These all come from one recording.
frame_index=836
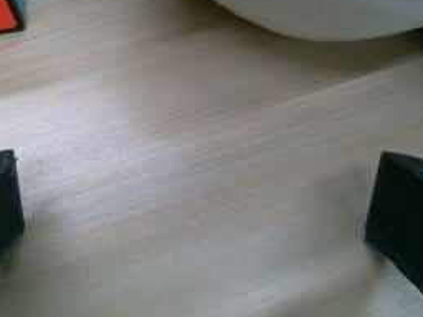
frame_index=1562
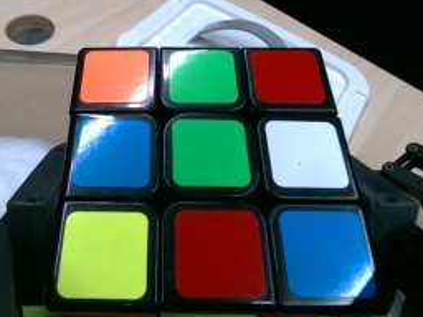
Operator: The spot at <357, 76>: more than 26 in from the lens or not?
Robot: No.
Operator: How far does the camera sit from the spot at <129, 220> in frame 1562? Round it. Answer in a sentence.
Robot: The spot at <129, 220> in frame 1562 sits 3 in from the camera.
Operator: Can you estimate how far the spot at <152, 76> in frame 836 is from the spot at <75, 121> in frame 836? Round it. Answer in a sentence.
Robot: The Euclidean distance from the spot at <75, 121> in frame 836 to the spot at <152, 76> in frame 836 measures 1 in.
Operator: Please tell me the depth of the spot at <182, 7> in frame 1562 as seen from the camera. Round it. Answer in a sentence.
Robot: From the lens, the spot at <182, 7> in frame 1562 is about 16 in away.
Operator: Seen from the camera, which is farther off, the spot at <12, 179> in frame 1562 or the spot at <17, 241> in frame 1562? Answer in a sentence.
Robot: Of the pair the spot at <12, 179> in frame 1562 and the spot at <17, 241> in frame 1562, the one farther out is the spot at <12, 179> in frame 1562.
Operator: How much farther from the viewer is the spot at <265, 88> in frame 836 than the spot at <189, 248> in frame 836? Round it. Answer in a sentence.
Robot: Depth-wise, the spot at <265, 88> in frame 836 exceeds the spot at <189, 248> in frame 836 by 1 in.
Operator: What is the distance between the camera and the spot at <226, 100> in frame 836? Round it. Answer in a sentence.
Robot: Looking through the camera, the spot at <226, 100> in frame 836 is about 5 in away.
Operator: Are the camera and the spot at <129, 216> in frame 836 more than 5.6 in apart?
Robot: No.
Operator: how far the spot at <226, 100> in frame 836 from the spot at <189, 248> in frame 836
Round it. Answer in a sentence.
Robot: The vector from the spot at <226, 100> in frame 836 to the spot at <189, 248> in frame 836 has a length of 2 in.
